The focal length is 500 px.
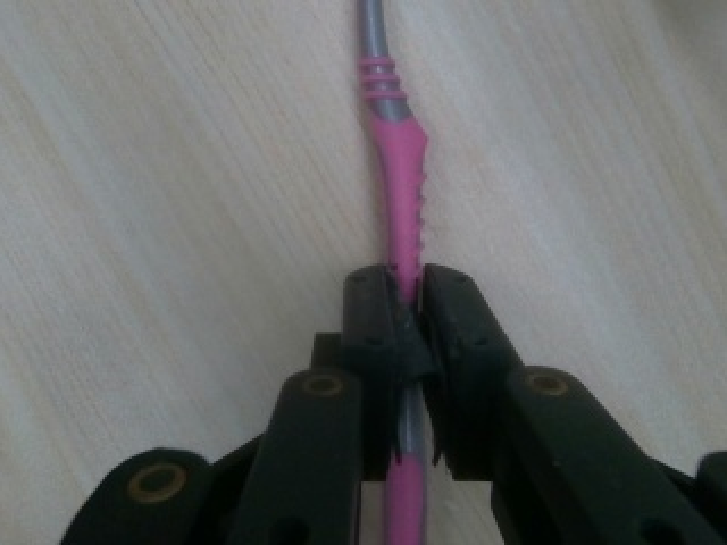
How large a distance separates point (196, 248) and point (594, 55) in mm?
103

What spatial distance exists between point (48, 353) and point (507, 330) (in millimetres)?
109

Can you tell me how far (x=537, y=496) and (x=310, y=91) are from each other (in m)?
0.093

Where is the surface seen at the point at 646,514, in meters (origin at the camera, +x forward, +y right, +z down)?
(0.048, 0.027, 0.023)

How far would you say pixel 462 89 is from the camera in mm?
115

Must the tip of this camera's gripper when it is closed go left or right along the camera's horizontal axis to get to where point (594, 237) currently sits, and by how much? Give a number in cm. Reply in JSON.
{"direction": "right", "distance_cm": 4.7}

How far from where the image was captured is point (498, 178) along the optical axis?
4.57 inches

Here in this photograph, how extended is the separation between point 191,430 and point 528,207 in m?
0.096

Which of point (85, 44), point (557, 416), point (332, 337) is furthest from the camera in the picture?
point (85, 44)

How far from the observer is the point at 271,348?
117mm

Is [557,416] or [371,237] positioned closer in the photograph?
[557,416]

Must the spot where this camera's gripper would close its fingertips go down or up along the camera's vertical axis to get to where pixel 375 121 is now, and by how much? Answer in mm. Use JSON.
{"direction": "up", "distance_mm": 39}

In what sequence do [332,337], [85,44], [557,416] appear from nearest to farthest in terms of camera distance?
[557,416], [332,337], [85,44]

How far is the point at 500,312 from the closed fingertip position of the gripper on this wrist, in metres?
0.026

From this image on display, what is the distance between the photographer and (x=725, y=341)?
4.72 inches

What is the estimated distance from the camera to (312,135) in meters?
0.114

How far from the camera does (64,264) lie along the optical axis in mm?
114

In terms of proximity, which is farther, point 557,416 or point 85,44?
point 85,44

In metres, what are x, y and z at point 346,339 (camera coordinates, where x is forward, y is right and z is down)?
(0.076, -0.003, 0.010)

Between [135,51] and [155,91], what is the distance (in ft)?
0.034

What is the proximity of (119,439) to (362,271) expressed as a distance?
0.071 meters

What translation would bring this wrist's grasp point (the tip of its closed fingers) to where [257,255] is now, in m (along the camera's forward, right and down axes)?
(0.003, -0.032, -0.010)

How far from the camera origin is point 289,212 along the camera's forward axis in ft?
0.378

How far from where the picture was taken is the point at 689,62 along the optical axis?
11.5cm

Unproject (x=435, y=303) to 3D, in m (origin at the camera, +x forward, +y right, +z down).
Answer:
(0.086, 0.012, 0.005)

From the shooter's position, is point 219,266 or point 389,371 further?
point 219,266

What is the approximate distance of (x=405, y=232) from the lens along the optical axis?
0.315 ft
